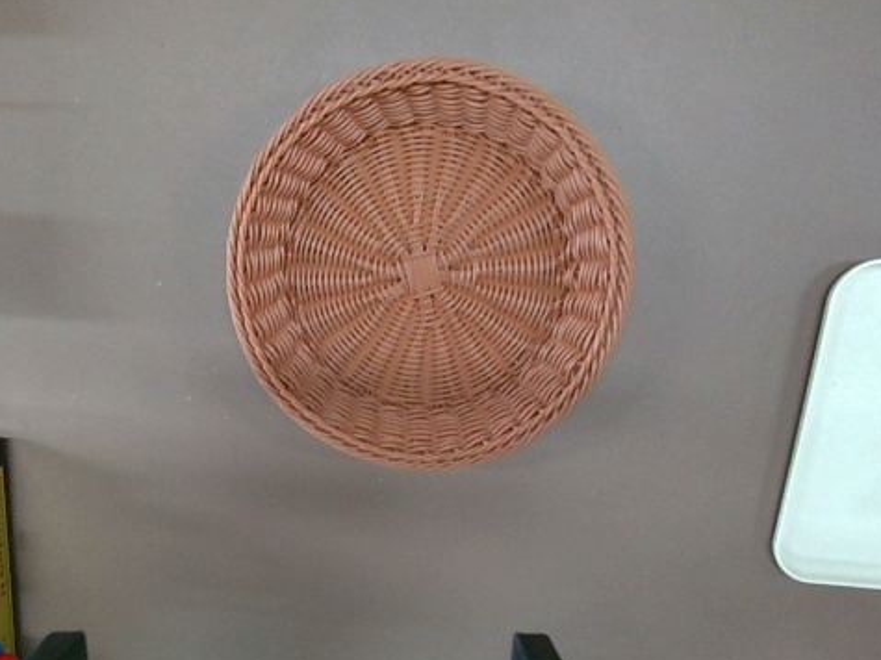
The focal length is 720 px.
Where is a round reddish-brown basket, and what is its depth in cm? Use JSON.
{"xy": [431, 245], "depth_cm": 55.4}
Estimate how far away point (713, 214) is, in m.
0.54
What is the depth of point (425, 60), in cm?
48.7
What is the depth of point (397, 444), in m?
0.56
